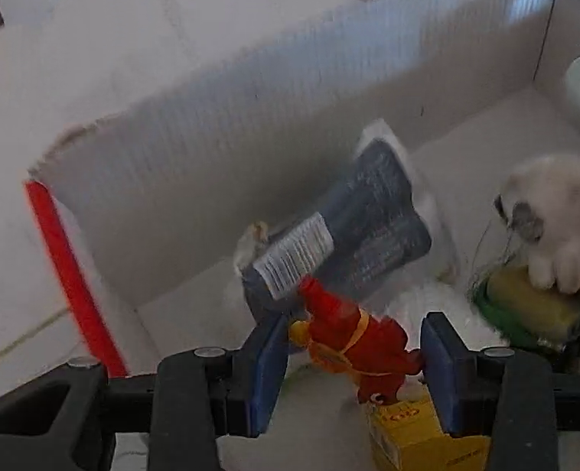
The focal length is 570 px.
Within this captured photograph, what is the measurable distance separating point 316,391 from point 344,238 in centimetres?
7.2

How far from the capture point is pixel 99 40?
39.5 centimetres

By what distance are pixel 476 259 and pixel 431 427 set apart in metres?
0.11

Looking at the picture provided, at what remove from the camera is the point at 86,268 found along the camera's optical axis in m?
0.18

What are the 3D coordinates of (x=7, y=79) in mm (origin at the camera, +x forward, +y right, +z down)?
(386, -218, -112)

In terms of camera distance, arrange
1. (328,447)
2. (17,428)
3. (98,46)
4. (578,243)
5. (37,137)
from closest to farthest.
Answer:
(17,428)
(578,243)
(328,447)
(37,137)
(98,46)

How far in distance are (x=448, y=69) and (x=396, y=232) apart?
0.10 meters

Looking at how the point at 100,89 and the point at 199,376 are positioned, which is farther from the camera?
the point at 100,89

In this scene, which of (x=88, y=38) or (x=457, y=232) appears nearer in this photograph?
(x=457, y=232)

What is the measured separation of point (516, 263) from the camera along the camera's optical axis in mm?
236

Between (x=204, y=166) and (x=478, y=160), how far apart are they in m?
0.15

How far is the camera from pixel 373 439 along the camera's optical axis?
0.710ft

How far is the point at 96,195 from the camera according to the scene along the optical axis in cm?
21.0

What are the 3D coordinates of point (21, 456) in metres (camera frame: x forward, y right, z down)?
(0.068, -0.037, 0.031)

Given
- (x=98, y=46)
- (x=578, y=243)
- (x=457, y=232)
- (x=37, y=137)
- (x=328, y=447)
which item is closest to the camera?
(x=578, y=243)

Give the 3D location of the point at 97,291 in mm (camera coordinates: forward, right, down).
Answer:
(178, -62, 19)

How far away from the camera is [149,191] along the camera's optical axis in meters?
0.23

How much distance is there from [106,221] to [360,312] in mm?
121

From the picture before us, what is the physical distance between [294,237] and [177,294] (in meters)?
0.09

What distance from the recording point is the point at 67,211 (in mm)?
200

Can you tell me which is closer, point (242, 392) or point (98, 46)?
point (242, 392)

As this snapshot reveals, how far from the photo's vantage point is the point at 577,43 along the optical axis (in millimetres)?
272

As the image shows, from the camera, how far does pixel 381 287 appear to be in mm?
239
